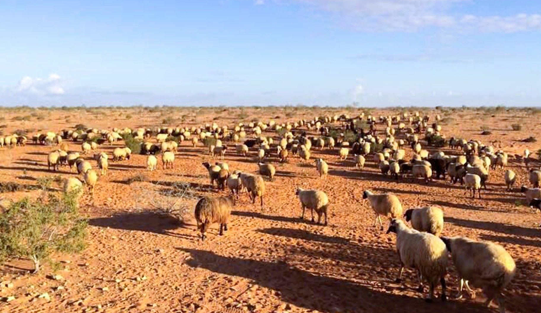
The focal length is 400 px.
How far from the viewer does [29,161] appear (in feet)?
84.1

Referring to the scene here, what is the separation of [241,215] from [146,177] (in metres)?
8.29

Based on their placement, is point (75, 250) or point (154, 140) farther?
point (154, 140)

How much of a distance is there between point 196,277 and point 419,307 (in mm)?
4840

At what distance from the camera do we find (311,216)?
14.7 meters

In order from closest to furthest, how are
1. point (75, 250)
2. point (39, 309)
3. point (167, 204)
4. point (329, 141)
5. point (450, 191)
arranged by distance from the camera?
1. point (39, 309)
2. point (75, 250)
3. point (167, 204)
4. point (450, 191)
5. point (329, 141)

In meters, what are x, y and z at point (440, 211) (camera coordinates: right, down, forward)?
(4.89, 1.58, 11.43)

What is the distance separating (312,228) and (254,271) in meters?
3.92

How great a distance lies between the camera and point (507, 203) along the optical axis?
694 inches

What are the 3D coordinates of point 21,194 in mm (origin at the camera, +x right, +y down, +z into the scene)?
(-10178, 1574, 16215)

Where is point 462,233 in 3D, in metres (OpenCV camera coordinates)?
(6.26, 2.53, 12.97)

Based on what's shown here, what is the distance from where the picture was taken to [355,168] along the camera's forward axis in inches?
1004

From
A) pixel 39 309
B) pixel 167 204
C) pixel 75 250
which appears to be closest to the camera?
pixel 39 309

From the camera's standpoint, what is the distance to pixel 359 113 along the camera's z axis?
71581mm

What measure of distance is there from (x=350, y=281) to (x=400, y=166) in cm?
1473

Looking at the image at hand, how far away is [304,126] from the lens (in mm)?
47790

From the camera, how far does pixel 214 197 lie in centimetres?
1221

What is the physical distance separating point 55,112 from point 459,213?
71.9 m

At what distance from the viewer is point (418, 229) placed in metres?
11.4

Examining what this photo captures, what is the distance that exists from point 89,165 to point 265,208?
10.1m

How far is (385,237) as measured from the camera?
485 inches

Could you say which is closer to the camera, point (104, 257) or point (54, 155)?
point (104, 257)

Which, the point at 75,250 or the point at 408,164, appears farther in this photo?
the point at 408,164
